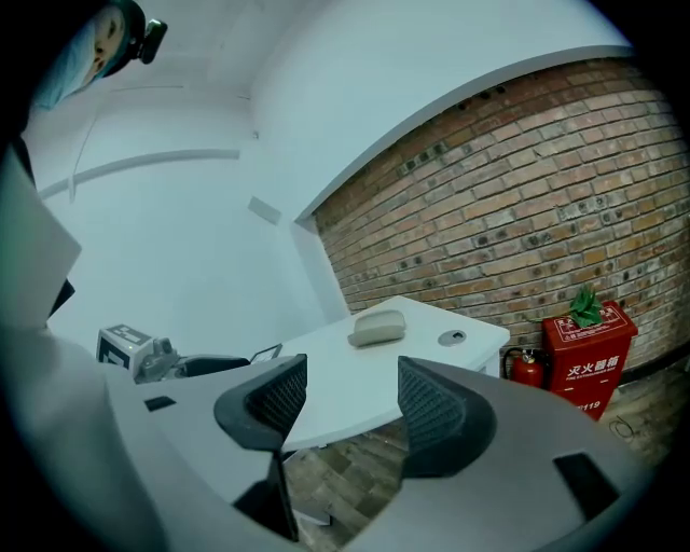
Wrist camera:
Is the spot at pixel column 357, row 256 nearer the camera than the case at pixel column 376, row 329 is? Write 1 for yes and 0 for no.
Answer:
0
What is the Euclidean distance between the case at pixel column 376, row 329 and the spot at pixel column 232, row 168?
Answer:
approximately 1397 millimeters
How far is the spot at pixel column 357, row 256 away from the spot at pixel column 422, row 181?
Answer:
approximately 526 millimeters
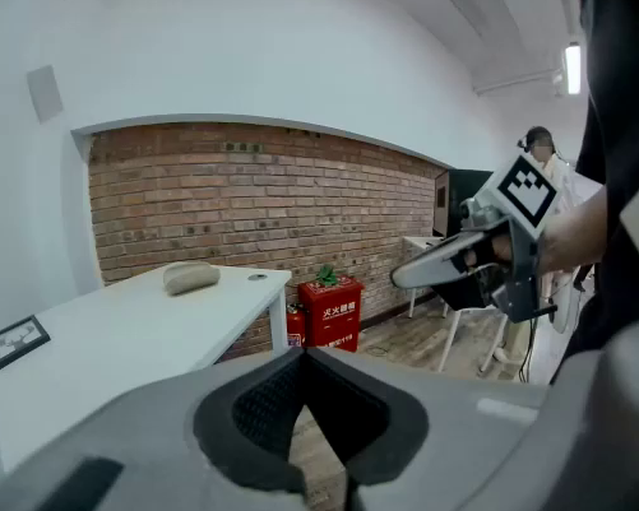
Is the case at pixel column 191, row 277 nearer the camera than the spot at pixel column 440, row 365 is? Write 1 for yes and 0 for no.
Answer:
1
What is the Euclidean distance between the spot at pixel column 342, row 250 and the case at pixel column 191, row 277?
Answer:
approximately 969 millimeters
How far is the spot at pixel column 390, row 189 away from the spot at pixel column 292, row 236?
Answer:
approximately 897 millimeters
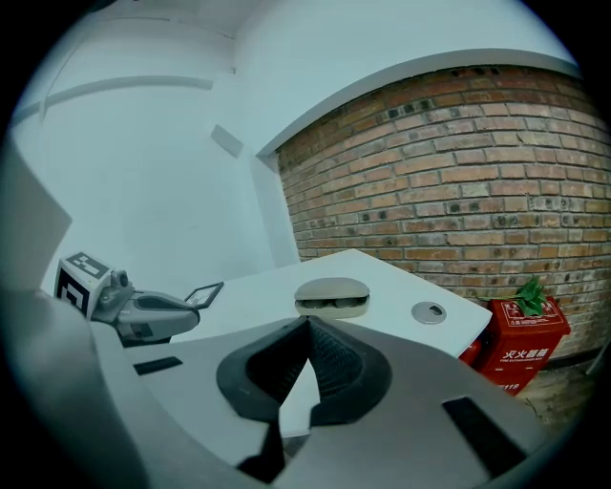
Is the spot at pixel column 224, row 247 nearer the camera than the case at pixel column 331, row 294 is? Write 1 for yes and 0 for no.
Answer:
0
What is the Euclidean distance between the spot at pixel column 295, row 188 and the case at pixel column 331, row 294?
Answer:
approximately 743 millimeters
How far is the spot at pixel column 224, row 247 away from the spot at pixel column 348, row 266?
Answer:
approximately 697 millimeters
